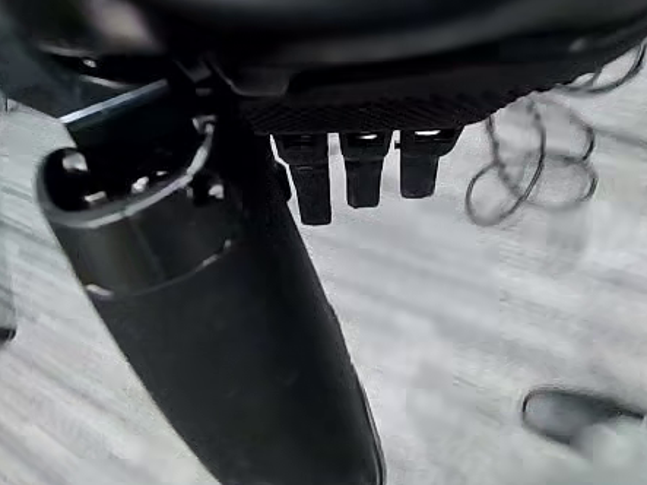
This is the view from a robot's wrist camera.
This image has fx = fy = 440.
Taking depth into account, the surface at x=355, y=124 and the surface at x=358, y=453 are 6.2 cm apart.
The direct distance between the surface at x=73, y=395 and the surface at x=618, y=365 works out to 86.0 cm.
The distance between the lens and the surface at x=73, y=395 is 80.4 cm.
Of the surface at x=525, y=263 and the surface at x=246, y=269, the more distant from the viewpoint is the surface at x=525, y=263.
Along the camera's viewing axis, the surface at x=358, y=453 is 8.7 cm out.
The depth of the surface at x=618, y=365 is 52.7 cm.
The surface at x=525, y=263 and the surface at x=380, y=95 sit about 59.6 cm from each other.
